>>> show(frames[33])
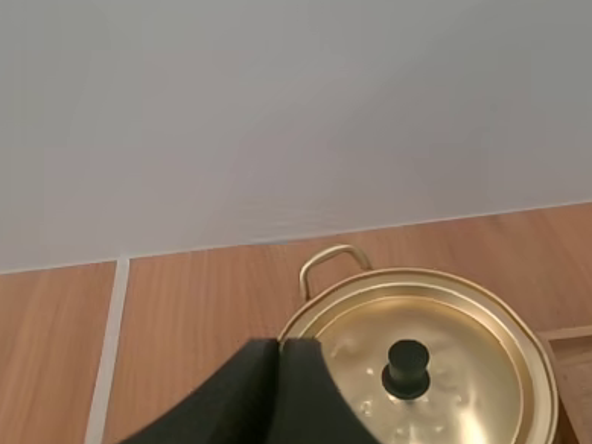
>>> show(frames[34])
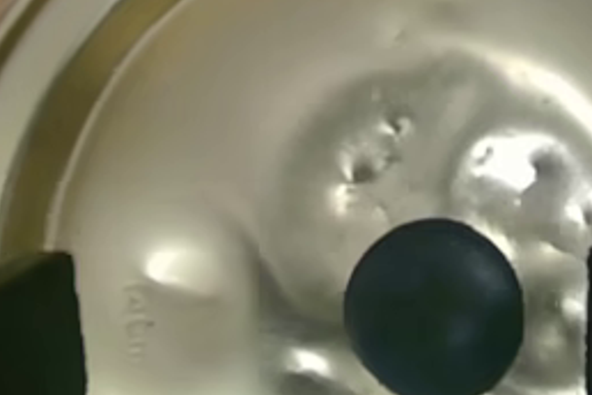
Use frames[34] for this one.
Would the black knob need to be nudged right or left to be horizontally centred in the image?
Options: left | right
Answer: left
